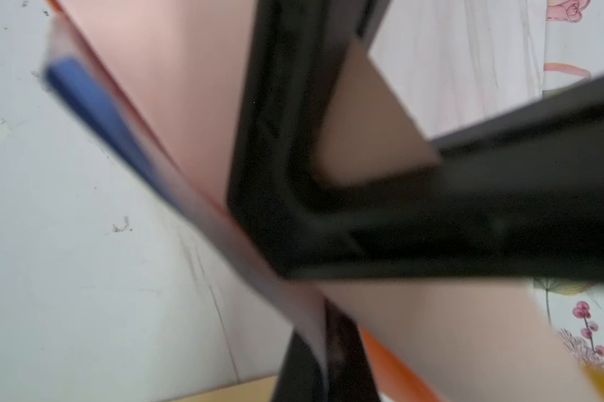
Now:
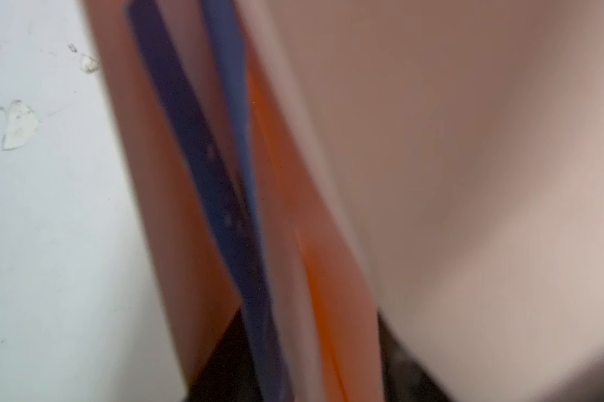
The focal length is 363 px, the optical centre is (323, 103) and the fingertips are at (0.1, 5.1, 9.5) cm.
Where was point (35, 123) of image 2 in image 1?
[8, 131]
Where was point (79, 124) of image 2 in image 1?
[42, 131]
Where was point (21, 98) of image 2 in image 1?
out of view
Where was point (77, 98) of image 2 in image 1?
[40, 110]
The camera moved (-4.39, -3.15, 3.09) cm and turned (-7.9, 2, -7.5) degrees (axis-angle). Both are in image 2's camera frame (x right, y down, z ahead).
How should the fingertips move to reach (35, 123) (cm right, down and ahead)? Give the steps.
Same point in image 1: (8, 131)
Lens distortion: small
Corrected for the turn = (8, 131) rotated by (7.9, -2, 7.5) degrees = (-15, 37)
Shift in y = 37 - 123 = -86 px
Pixels from centre = 37 - 103 = -66 px
Depth = (focal length · move down - pixels from centre · move ahead) / shift = (363 · (-3.15) - (-66) · 3.09) / (-86) = (-1143.45 - (-203.94)) / (-86) = -939.51 / (-86) = 10.9 cm
Right of the camera = (x - centre x) · depth / focal length = (35 - 323) · 10.9 / 363 = -8.6 cm
Down from the camera = (y - centre y) · depth / focal length = (123 - 103) · 10.9 / 363 = 0.6 cm
Offset = (right, down, depth) - fingertips = (-8.6, 0.6, 10.9) - (0.1, 5.1, 9.5) = (-8.7, -4.5, 1.4) cm
Would the fingertips close on that exact spot? no
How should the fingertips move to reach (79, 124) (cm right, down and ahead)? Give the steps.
Same point in image 1: (42, 131)
Lens distortion: small
Corrected for the turn = (42, 131) rotated by (7.9, -2, 7.5) degrees = (21, 42)
Shift in y = 42 - 124 = -82 px
Pixels from centre = 42 - 103 = -61 px
Depth = (focal length · move down - pixels from centre · move ahead) / shift = (363 · (-3.15) - (-61) · 3.09) / (-82) = (-1143.45 - (-188.49)) / (-82) = -954.96 / (-82) = 11.6 cm
Right of the camera = (x - centre x) · depth / focal length = (79 - 323) · 11.6 / 363 = -7.8 cm
Down from the camera = (y - centre y) · depth / focal length = (124 - 103) · 11.6 / 363 = 0.7 cm
Offset = (right, down, depth) - fingertips = (-7.8, 0.7, 11.6) - (0.1, 5.1, 9.5) = (-7.9, -4.4, 2.1) cm
Would the fingertips close on that exact spot? no
